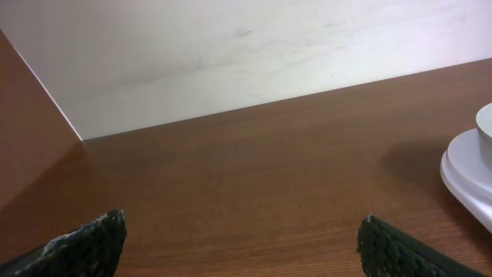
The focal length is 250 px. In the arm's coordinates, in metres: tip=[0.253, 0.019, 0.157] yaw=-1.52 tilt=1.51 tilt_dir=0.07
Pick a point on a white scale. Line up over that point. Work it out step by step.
White scale: pixel (467, 158)
Where the gripper would land: below the image
Gap right in the image ≈ 0.209 m
Gap up in the image ≈ 0.154 m
Image right, in the arm's axes = (cos(yaw), sin(yaw)) = (cos(-1.52), sin(-1.52)) = (0.051, -0.999)
Image up, in the arm's axes = (-sin(yaw), cos(yaw)) = (0.999, 0.051)
Move = gap right * image right + gap up * image up = 0.209 * (0.051, -0.999) + 0.154 * (0.999, 0.051) = (0.165, -0.201) m
New position = tip + move = (0.253, 0.019) + (0.165, -0.201) = (0.418, -0.182) m
Length of the move = sqrt(0.165^2 + (-0.201)^2) = 0.260 m
Lined up before moving (within 0.02 m)? 0.260 >= 0.02, so no
